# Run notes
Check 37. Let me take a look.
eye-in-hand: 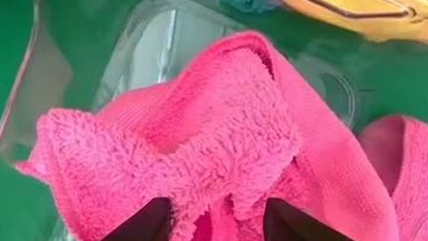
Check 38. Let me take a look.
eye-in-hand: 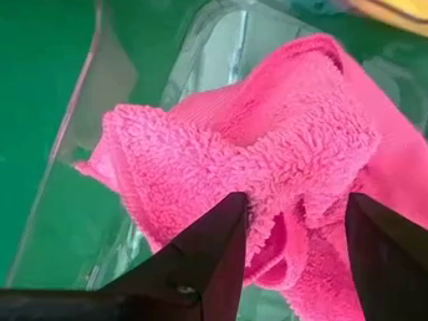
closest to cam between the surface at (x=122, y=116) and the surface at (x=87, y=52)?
the surface at (x=122, y=116)

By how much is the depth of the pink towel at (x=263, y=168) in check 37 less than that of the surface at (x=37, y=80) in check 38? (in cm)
12.6 centimetres

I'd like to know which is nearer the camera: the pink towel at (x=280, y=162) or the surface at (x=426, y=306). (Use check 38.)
the surface at (x=426, y=306)

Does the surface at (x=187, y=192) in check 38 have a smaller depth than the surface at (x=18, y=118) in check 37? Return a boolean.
true

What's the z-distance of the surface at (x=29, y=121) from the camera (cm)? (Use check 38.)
~25.6 centimetres

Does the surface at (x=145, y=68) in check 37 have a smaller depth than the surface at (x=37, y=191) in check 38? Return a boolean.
true

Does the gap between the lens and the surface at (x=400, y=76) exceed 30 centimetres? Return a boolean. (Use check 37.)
false

